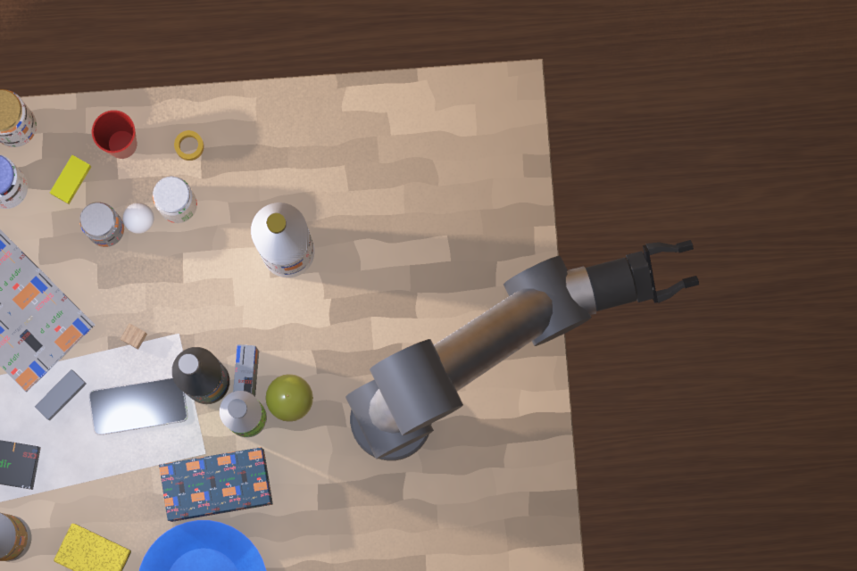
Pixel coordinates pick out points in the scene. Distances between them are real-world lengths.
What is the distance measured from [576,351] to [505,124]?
32.85 inches

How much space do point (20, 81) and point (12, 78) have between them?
1.8cm

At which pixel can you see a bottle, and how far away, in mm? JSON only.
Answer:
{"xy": [243, 414], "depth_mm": 3734}

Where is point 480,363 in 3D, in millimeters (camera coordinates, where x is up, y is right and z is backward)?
(-118, 79, -3614)

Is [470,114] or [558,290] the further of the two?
[470,114]

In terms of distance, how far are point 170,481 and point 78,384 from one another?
9.06 inches

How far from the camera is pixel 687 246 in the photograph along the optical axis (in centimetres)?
377.7

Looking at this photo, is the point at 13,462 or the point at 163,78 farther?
the point at 163,78

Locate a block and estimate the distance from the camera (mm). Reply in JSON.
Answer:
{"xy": [133, 336], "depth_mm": 3918}

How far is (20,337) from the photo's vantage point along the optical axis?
3934 millimetres

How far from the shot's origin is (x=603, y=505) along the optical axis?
467.0 cm

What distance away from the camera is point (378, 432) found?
147.32 inches

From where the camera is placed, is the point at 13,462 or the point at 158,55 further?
the point at 158,55

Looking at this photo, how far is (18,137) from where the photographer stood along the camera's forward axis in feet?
12.879

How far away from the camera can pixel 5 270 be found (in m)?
3.948

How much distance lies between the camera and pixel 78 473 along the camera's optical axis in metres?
3.920

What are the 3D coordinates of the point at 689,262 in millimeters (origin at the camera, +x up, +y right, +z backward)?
(45, 517, -4731)

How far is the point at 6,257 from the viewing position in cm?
395.1

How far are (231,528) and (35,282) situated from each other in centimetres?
52.2
